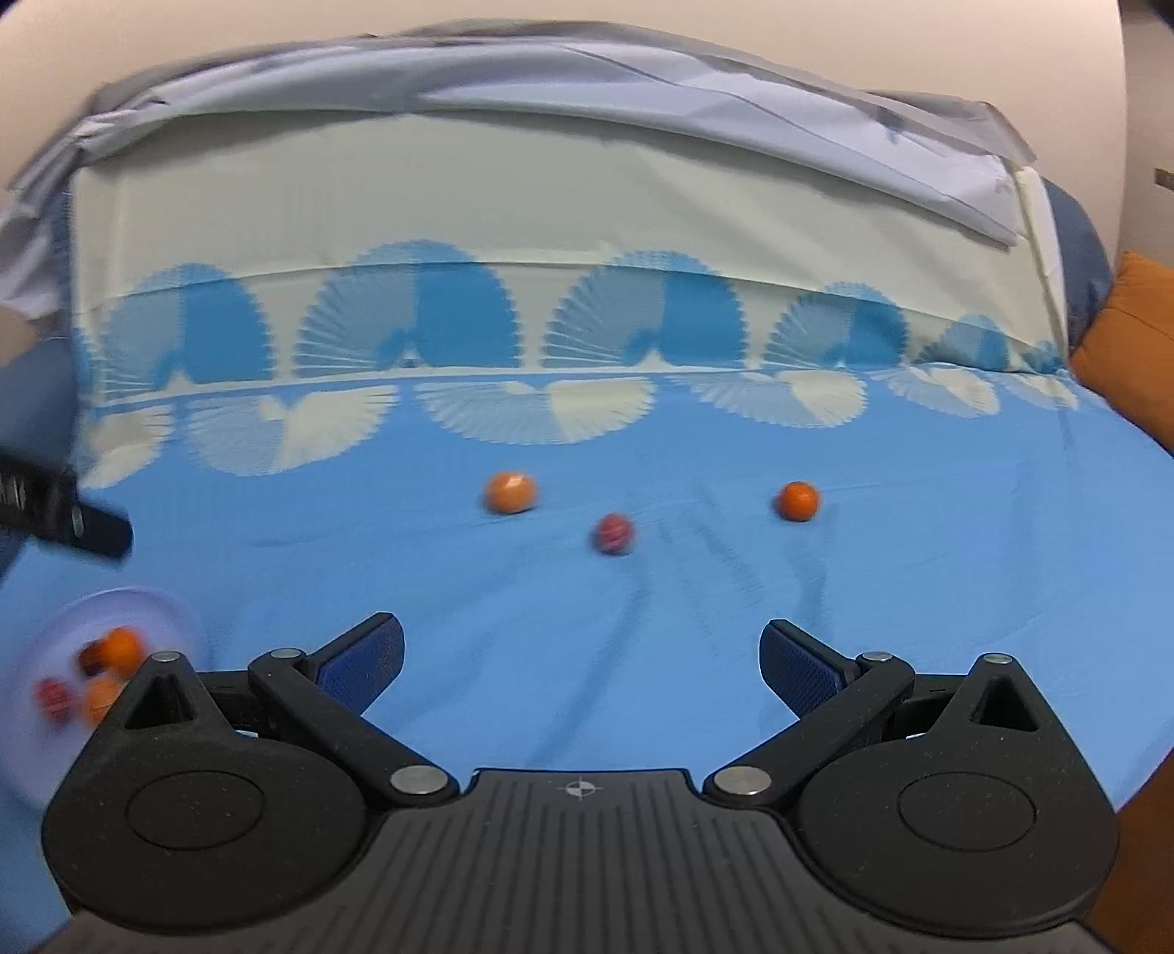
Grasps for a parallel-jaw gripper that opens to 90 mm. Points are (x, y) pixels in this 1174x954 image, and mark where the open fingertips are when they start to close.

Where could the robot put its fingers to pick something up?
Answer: [[576, 557], [644, 519]]

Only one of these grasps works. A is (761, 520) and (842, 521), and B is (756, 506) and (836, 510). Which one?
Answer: B

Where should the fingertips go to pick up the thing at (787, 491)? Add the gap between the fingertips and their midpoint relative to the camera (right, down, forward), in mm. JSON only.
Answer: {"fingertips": [[762, 501], [832, 512]], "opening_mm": 66, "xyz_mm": [187, 13, 456]}

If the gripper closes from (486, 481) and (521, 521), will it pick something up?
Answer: Yes

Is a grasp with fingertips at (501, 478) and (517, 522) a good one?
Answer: Yes

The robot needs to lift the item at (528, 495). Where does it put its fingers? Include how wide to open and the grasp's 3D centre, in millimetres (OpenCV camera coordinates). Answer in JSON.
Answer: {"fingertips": [[464, 501], [558, 494]], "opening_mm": 79, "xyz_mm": [-60, 5, 459]}

